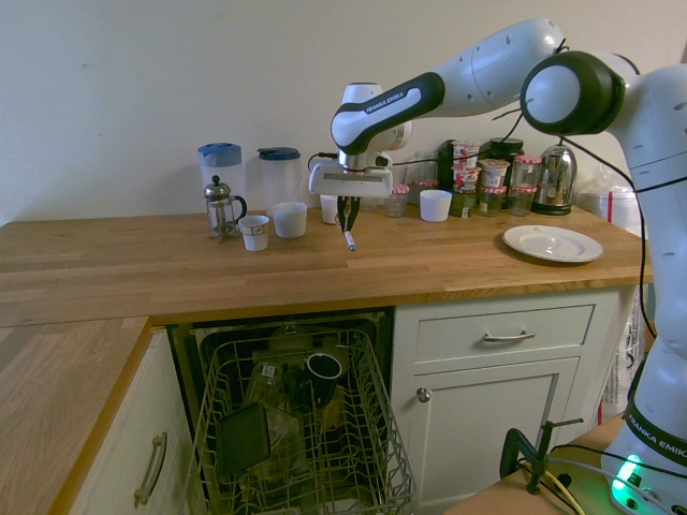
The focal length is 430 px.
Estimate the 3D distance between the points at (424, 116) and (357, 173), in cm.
27.5
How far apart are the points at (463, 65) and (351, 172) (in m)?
0.363
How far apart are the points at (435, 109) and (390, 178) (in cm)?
30.2
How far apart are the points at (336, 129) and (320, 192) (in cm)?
20.7
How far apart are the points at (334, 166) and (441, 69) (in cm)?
35.1
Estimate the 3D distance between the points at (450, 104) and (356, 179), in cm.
34.1
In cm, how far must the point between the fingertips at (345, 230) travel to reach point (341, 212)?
5.3
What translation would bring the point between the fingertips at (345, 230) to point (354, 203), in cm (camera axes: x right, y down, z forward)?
2.3, -6.2, -4.1
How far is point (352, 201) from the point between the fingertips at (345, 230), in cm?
8.2
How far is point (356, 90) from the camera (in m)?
0.901
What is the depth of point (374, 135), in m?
0.799
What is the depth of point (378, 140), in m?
0.839
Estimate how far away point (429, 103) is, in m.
0.709
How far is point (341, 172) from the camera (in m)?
0.995
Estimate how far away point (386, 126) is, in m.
0.769
